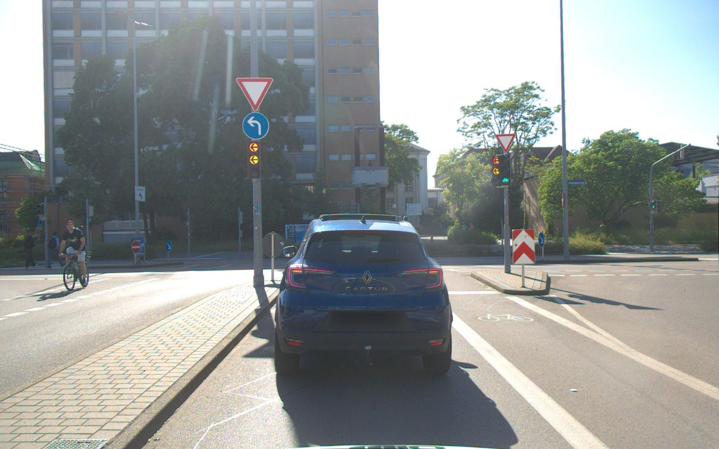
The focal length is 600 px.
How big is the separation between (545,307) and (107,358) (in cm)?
779

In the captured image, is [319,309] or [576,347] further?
[576,347]

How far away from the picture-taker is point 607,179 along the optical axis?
41.8 m

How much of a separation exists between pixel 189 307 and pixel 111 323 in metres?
1.21

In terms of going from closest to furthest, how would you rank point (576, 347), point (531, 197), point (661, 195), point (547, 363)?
point (547, 363) → point (576, 347) → point (661, 195) → point (531, 197)

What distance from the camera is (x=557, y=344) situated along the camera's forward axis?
781 centimetres

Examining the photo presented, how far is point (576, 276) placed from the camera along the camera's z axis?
55.0 feet

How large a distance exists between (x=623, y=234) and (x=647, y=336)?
40398 mm

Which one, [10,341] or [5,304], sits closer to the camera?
[10,341]

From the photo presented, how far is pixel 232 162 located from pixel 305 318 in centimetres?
4910

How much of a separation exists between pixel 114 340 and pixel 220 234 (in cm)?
4971

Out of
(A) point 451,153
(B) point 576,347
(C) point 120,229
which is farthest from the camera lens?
(A) point 451,153

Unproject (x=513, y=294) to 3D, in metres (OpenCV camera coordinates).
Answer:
(3.27, 1.55, 13.32)

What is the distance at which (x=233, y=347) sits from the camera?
7.25 m

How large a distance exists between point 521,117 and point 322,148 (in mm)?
26828

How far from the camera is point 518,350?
24.2ft

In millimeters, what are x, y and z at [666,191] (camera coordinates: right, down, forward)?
(20606, -1947, 41451)

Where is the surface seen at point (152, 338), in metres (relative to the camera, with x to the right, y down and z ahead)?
(-2.61, 1.38, 7.43)

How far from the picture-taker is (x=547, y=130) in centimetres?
6949

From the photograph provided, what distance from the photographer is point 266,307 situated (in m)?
10.5

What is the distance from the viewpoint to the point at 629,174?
42031 millimetres

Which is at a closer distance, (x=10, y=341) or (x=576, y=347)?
(x=576, y=347)

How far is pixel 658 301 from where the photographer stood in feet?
39.1
